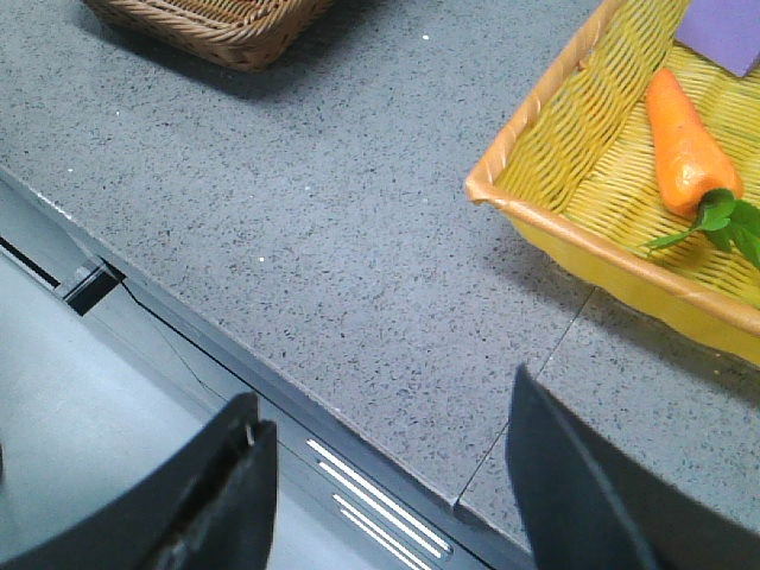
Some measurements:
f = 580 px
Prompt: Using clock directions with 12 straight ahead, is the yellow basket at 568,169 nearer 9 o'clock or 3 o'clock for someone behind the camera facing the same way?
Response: 3 o'clock

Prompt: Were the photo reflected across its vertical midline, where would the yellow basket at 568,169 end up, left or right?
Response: left

